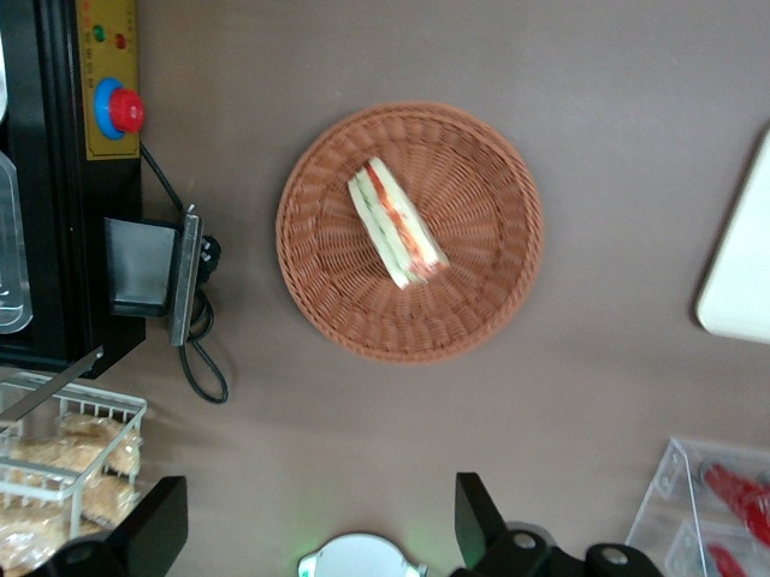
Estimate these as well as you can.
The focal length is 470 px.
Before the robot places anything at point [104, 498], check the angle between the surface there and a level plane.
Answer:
33°.
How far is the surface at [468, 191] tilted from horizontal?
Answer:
7°.
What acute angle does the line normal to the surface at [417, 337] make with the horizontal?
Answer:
43°.
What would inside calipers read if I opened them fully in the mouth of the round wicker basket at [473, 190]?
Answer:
0.277 m.
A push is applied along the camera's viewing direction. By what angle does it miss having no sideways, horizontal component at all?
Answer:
17°.
